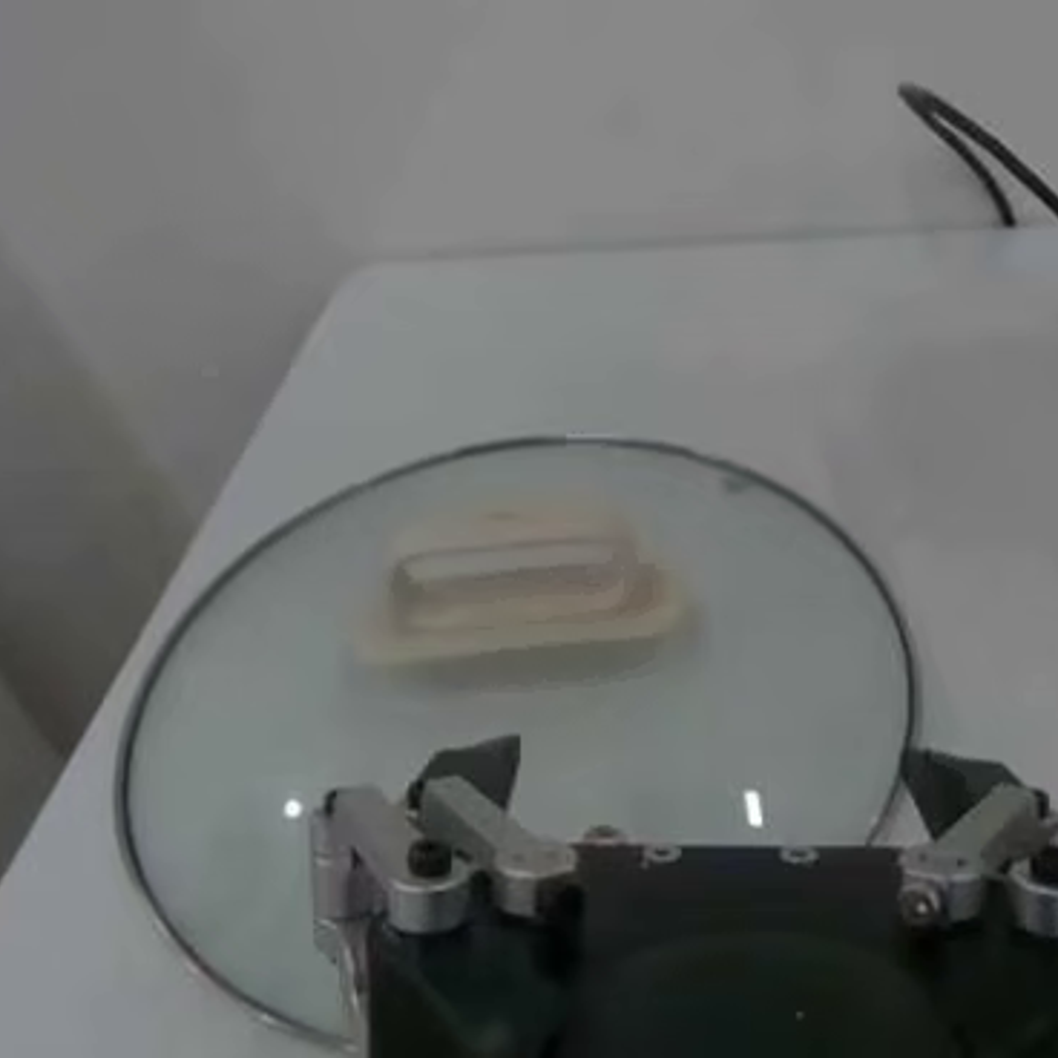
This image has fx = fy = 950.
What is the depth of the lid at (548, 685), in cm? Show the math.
Physical span ≈ 28.1 cm
Edges: (124, 845), (867, 566)
Apparent span = sqrt((867 - 124)^2 + (845 - 566)^2) = 794 px
Distance from the camera = focal length * physical span / apparent span = 950 * 28.1 / 794 = 33.6 cm
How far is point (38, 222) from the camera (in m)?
0.613
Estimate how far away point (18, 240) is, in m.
0.621
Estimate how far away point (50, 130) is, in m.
0.579
